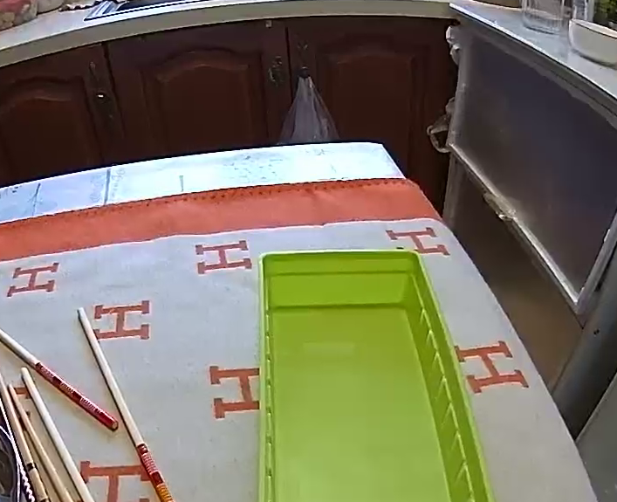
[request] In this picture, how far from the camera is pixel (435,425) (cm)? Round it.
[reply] 31 centimetres
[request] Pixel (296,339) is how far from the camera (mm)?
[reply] 371 millimetres
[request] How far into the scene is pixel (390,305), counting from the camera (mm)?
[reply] 401 millimetres
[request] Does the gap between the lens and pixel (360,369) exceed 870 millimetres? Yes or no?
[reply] no
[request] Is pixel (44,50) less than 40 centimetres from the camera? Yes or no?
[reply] no
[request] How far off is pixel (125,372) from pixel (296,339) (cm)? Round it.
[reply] 12 centimetres
